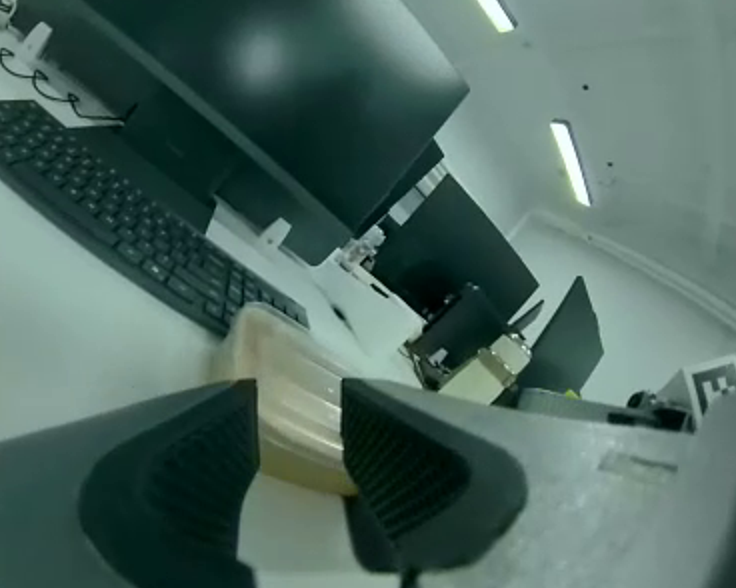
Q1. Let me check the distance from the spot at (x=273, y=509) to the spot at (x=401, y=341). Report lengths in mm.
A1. 413 millimeters.

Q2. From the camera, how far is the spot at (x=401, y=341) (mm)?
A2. 560 millimeters.

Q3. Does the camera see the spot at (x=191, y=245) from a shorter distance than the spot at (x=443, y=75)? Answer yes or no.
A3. Yes.

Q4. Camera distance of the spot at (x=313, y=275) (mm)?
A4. 619 millimeters.

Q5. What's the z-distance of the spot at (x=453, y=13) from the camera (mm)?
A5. 2154 millimeters.

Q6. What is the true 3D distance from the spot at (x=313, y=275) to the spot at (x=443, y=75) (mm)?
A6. 437 millimeters.

